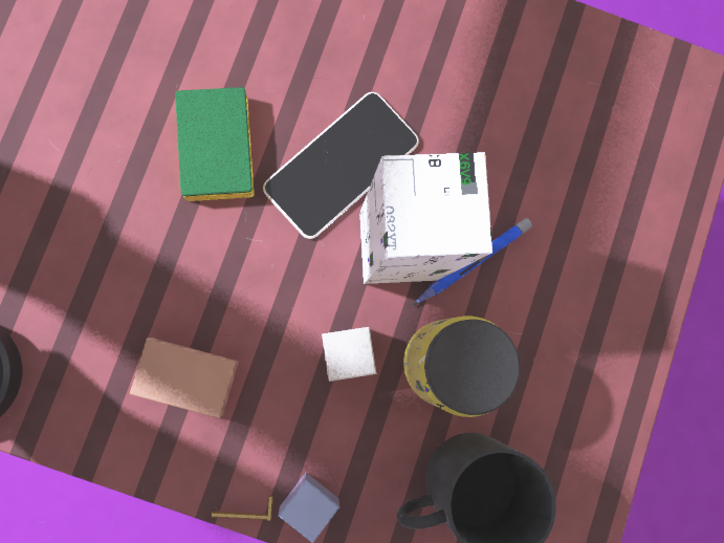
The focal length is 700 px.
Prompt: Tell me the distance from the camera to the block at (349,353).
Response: 627 mm

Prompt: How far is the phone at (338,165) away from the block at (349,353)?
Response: 184 mm

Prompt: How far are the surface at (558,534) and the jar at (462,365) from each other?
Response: 232 mm

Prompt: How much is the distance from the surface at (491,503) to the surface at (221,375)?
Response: 279 mm

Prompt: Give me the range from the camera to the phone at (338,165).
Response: 678 mm

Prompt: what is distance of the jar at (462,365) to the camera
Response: 556 mm

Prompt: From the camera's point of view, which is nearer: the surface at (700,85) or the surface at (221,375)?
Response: the surface at (221,375)

